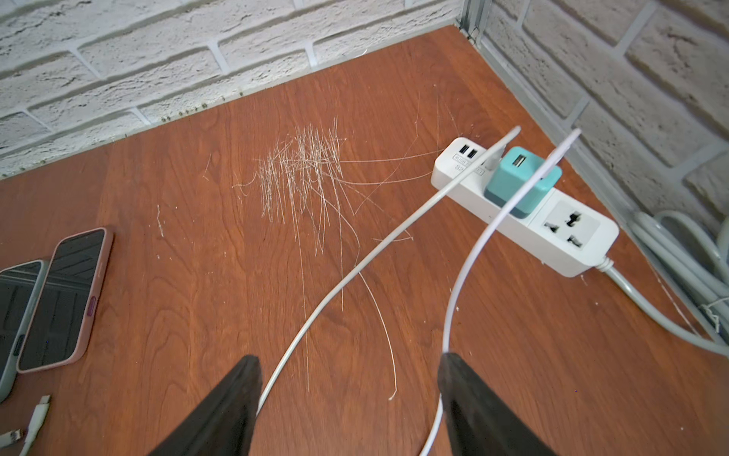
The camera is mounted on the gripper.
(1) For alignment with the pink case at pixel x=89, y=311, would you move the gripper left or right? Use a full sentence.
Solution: To grasp the pink case at pixel x=89, y=311, the jaws have to slide left.
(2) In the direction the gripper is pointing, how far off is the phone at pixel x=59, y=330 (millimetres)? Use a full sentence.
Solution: To be level with the phone at pixel x=59, y=330, the gripper must still advance 143 millimetres.
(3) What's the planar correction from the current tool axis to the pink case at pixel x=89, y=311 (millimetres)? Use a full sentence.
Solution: In the tool frame, pointing the fingers straight at the pink case at pixel x=89, y=311 calls for a shift of 307 millimetres left and 128 millimetres down.
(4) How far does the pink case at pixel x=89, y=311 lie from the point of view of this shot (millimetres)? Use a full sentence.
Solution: The pink case at pixel x=89, y=311 lies at roughly 295 millimetres from the camera.
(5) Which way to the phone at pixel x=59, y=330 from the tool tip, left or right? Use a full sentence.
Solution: Aligning the TCP with the phone at pixel x=59, y=330 requires a shift to the left.
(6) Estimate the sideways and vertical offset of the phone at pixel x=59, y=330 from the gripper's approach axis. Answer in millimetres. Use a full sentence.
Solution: Aligning the claw with the phone at pixel x=59, y=330 in the gripper frame takes 335 millimetres left and 142 millimetres down.
